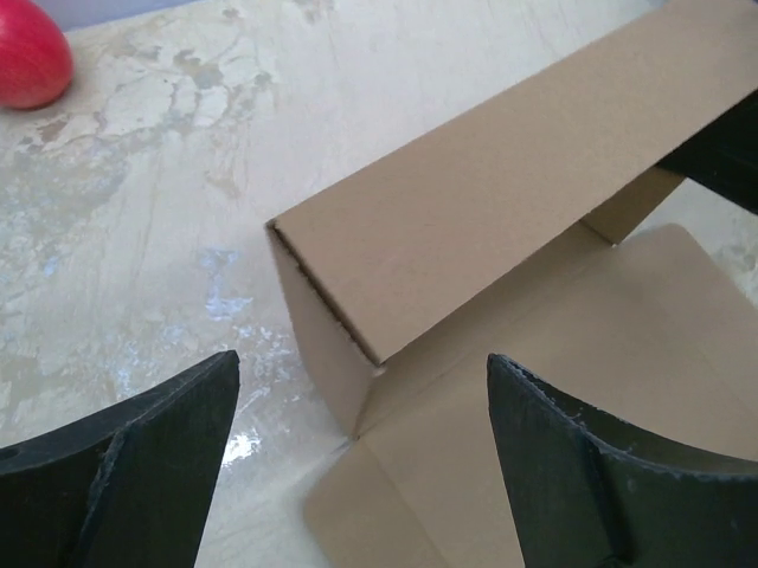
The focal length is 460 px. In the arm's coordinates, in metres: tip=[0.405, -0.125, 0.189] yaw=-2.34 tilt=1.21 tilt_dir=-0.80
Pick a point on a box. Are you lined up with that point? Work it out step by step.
Box: pixel (464, 247)
Where the gripper would land, going straight down: (361, 363)
Offset right in the image ~ 0.032 m
Offset up in the image ~ 0.036 m
Image right, in the arm's axes = (cos(yaw), sin(yaw)) = (cos(-2.34), sin(-2.34)) = (-0.696, -0.718)
Image up, in the arm's axes = (-sin(yaw), cos(yaw)) = (0.718, -0.696)
Move = offset right * image right + offset up * image up = 0.032 * (-0.696, -0.718) + 0.036 * (0.718, -0.696) = (0.004, -0.048) m
New position = tip + move = (0.405, -0.125) + (0.004, -0.048) = (0.409, -0.173) m
Distance to move = sqrt(0.004**2 + (-0.048)**2) = 0.048 m
Lined up (within 0.02 m)? 0.048 >= 0.02, so no
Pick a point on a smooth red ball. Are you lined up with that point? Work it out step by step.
Smooth red ball: pixel (36, 52)
Where the gripper would land, going straight down: (361, 363)
Offset right in the image ~ -0.228 m
Offset up in the image ~ 0.240 m
Image right, in the arm's axes = (cos(yaw), sin(yaw)) = (cos(-2.34), sin(-2.34)) = (-0.696, -0.718)
Image up, in the arm's axes = (-sin(yaw), cos(yaw)) = (0.718, -0.696)
Move = offset right * image right + offset up * image up = -0.228 * (-0.696, -0.718) + 0.240 * (0.718, -0.696) = (0.331, -0.003) m
New position = tip + move = (0.405, -0.125) + (0.331, -0.003) = (0.736, -0.128) m
Distance to move = sqrt(0.331**2 + (-0.003)**2) = 0.331 m
Lined up (within 0.02 m)? 0.331 >= 0.02, so no
